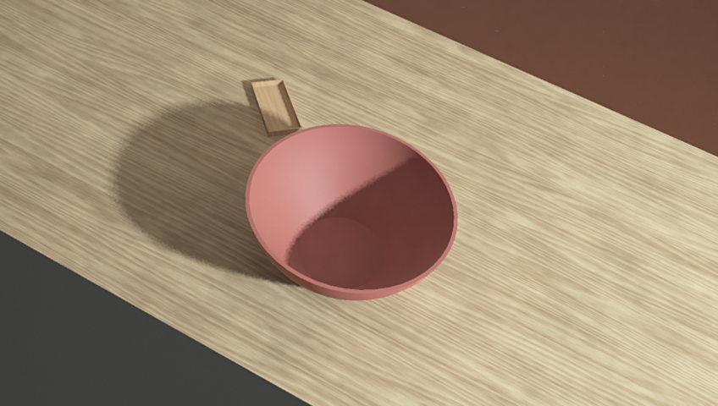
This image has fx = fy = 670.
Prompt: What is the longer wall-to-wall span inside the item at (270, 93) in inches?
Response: 3.6

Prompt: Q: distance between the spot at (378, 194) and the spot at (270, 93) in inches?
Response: 9.3

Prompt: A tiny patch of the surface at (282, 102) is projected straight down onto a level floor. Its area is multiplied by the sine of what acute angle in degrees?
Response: 90

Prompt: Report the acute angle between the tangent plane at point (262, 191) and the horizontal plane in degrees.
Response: 64

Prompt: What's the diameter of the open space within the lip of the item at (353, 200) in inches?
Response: 8.4

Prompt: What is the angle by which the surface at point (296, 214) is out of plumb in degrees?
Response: 40

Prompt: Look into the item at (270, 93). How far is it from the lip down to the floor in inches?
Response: 0.3

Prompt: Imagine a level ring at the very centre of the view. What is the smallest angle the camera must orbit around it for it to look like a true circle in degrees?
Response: 40

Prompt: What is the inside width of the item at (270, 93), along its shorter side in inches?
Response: 1.7

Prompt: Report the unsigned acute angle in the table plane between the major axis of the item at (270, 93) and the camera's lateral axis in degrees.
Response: 71

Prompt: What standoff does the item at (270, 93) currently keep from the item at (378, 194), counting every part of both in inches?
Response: 4.3

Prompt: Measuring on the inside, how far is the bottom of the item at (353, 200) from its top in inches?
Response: 3.7

